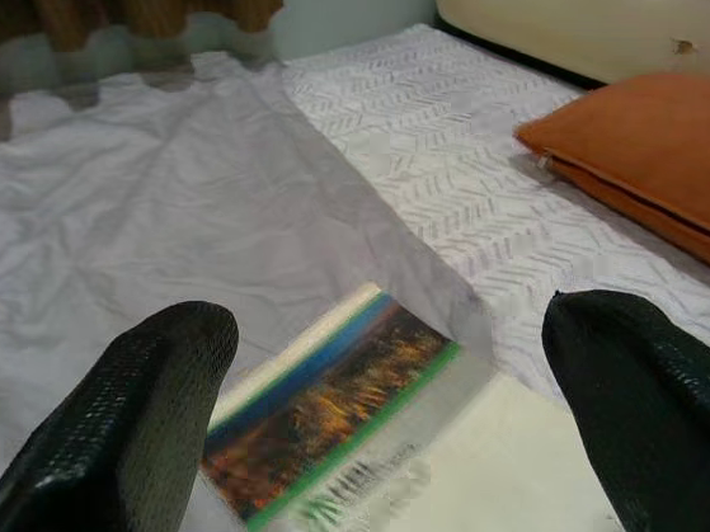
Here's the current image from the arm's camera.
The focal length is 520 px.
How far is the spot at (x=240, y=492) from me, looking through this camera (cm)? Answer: 32.3 centimetres
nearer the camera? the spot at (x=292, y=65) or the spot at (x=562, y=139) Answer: The spot at (x=562, y=139)
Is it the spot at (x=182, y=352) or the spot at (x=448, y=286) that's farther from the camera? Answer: The spot at (x=448, y=286)
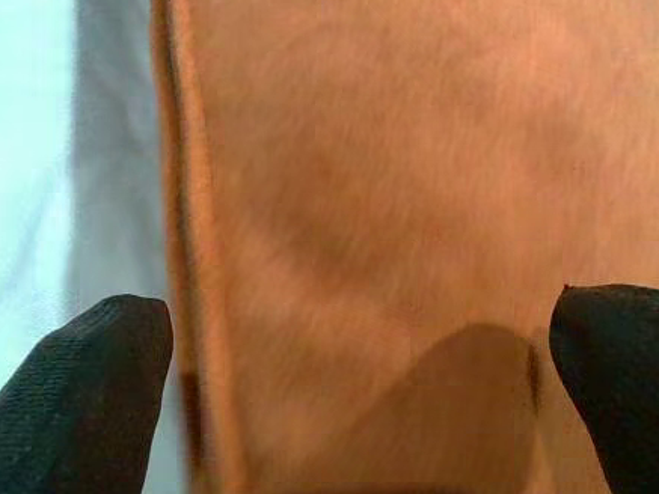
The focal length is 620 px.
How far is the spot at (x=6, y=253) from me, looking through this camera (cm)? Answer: 16.4 centimetres
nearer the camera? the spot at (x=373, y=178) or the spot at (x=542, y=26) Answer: The spot at (x=373, y=178)
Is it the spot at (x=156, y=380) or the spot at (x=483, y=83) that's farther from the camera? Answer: The spot at (x=483, y=83)
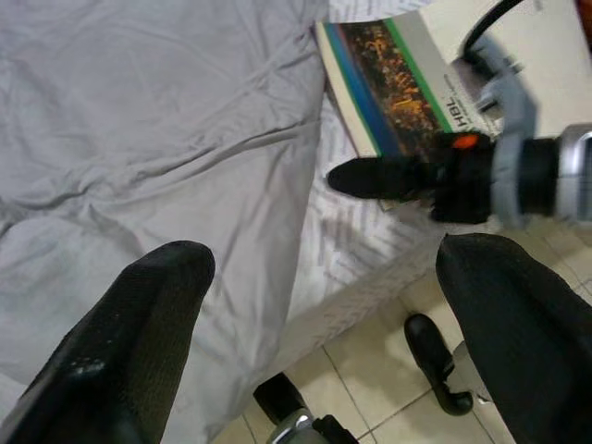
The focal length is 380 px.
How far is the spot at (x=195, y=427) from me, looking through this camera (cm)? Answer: 23.9 centimetres
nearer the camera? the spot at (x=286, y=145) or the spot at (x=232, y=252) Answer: The spot at (x=232, y=252)
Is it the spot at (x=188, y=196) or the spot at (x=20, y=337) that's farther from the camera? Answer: The spot at (x=188, y=196)
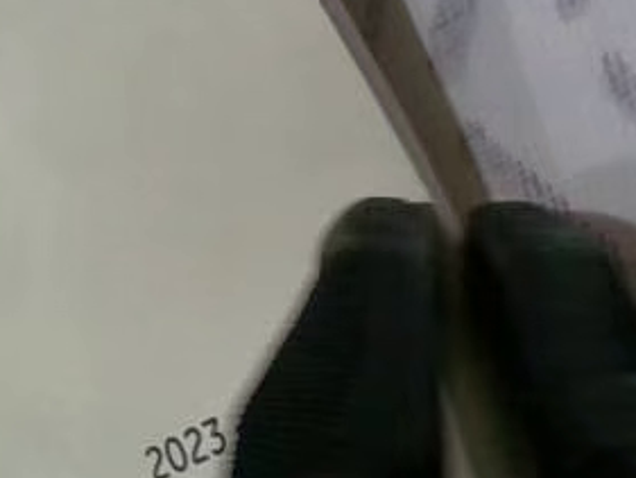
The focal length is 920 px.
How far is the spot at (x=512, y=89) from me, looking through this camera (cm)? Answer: 10.6 centimetres
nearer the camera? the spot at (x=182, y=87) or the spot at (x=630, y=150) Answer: The spot at (x=630, y=150)
